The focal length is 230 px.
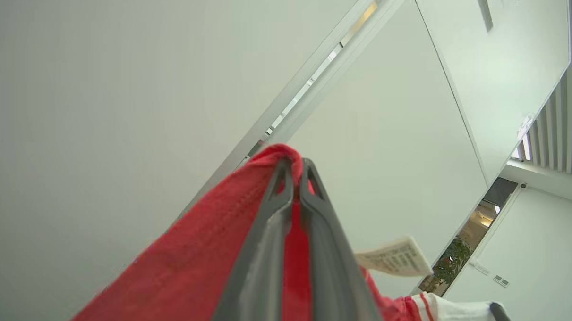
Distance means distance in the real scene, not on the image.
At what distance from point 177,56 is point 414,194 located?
29.58 inches

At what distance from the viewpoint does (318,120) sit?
51.2 cm

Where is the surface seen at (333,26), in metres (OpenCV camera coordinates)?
(0.098, -0.277, 0.463)

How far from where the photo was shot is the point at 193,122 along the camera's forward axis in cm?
40.2

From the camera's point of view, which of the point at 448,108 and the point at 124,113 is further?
the point at 448,108

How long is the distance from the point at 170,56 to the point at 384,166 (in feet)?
1.873

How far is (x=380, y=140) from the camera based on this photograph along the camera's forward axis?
0.609m

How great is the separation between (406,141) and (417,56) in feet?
0.752

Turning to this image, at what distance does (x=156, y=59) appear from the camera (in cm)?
35.1

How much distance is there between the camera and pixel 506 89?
0.800m

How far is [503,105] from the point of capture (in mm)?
822

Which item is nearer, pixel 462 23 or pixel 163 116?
pixel 163 116

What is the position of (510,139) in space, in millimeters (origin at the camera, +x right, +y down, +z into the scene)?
(940, -88, 925)

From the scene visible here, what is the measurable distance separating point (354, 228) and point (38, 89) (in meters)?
0.712

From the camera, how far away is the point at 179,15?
34.6 cm

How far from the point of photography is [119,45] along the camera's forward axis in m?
0.326

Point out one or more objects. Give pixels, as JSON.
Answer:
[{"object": "printed label", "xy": [394, 258]}]

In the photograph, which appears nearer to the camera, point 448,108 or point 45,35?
point 45,35
